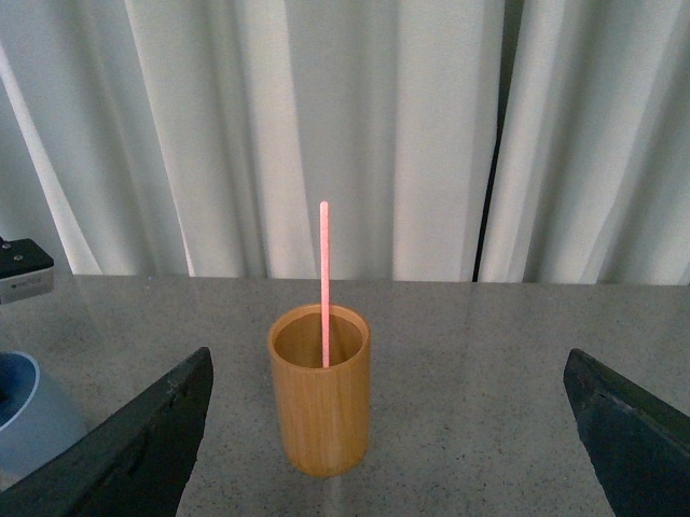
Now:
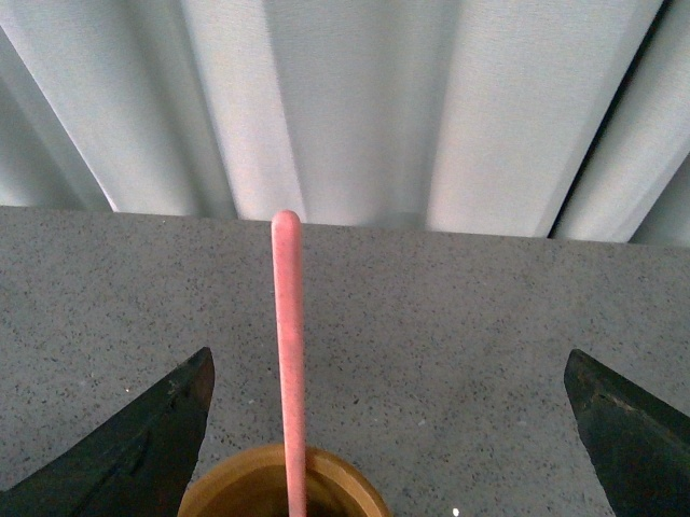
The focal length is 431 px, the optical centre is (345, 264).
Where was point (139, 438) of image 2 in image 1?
on the gripper
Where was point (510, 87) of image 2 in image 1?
[425, 189]
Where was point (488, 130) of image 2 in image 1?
[419, 213]
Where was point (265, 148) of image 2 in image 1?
[294, 228]
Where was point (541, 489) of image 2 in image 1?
[460, 390]
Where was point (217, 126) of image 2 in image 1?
[265, 218]
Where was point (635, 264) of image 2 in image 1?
[520, 291]
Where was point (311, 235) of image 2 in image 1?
[319, 284]
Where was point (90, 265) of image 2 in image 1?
[179, 302]
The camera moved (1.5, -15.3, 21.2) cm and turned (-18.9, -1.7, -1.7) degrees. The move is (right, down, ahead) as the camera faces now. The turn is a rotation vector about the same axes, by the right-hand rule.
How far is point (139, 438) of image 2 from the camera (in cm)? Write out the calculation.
In image 1: it moves with the camera, so can't triangulate
Depth by eye ≈ 6.9 cm
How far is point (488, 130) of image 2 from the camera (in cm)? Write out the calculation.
In image 1: (419, 213)
Lens distortion: small
With the camera's turn undone = (419, 213) rotated by (18.9, 1.7, 1.7) degrees = (444, 59)
Shift in y = 59 - 130 = -71 px
Pixels from centre = 59 - 264 = -205 px
Depth = (focal length · move down - pixels from centre · move ahead) / shift = (431 · (-15.3) - (-205) · 21.2) / (-71) = (-6594.3 - (-4346)) / (-71) = -2248.3 / (-71) = 31.7 cm
